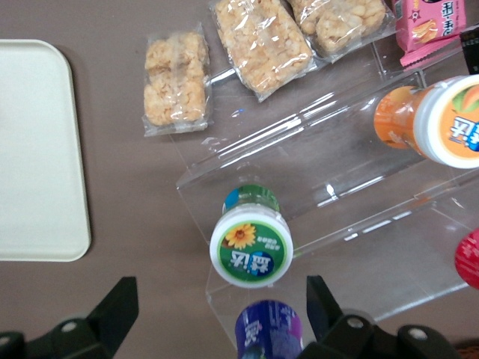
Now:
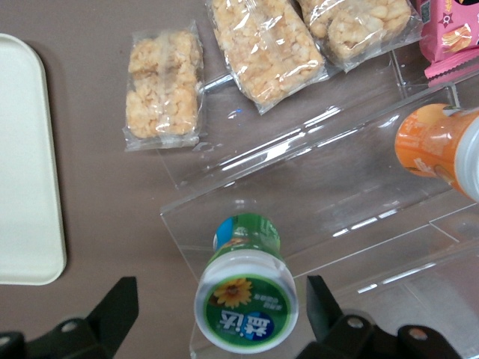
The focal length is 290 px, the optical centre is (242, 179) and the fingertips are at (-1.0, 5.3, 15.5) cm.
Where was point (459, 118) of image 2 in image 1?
[418, 94]
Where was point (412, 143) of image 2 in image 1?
[386, 119]
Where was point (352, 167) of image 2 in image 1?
[338, 142]
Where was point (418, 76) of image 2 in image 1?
[396, 65]
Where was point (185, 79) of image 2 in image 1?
[195, 73]
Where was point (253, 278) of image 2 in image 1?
[256, 223]
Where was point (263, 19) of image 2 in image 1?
[259, 19]
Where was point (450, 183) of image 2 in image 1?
[414, 148]
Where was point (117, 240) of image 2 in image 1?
[135, 219]
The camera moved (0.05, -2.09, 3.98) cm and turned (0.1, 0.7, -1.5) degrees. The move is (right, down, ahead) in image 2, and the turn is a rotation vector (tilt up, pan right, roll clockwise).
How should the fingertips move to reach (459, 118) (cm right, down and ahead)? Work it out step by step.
In image 1: (418, 94)
Lens distortion: small
Corrected for the turn = (418, 94) rotated by (-0.1, -0.7, 1.5) degrees = (415, 100)
Shift in x = 415 − 459 = -44 px
Pixels from centre = 415 − 242 = 173 px
Depth = (focal length × move right − pixels from centre × move ahead) ÷ shift = (290 × 0.05 − 173 × 3.98) ÷ (-44) = (14.5 − 688.54) ÷ (-44) = -674.04 ÷ (-44) = 15.3 cm
Right of the camera ≈ 11.6 cm
Down from the camera ≈ -3.3 cm
From the fingertips = (right, down, depth) − fingertips = (11.6, -3.3, 15.3) − (-1.0, 5.3, 15.5) = (12.6, -8.6, -0.2) cm
Between the fingers? no
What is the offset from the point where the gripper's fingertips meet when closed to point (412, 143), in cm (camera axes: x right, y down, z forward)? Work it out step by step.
In image 1: (386, 119)
Lens distortion: small
Corrected for the turn = (386, 119) rotated by (-0.1, -0.7, 1.5) degrees = (383, 124)
Shift in x = 383 − 412 = -29 px
Pixels from centre = 383 − 242 = 141 px
Depth = (focal length × move right − pixels from centre × move ahead) ÷ shift = (290 × 0.05 − 141 × 3.98) ÷ (-29) = (14.5 − 561.18) ÷ (-29) = -546.68 ÷ (-29) = 18.9 cm
Right of the camera = (x − centre x) × depth ÷ focal length = (412 − 242) × 18.9 ÷ 290 = 11.1 cm
Down from the camera = (y − centre y) × depth ÷ focal length = (143 − 179) × 18.9 ÷ 290 = -2.3 cm
From the fingertips = (right, down, depth) − fingertips = (11.1, -2.3, 18.9) − (-1.0, 5.3, 15.5) = (12.1, -7.6, 3.4) cm
Between the fingers? no
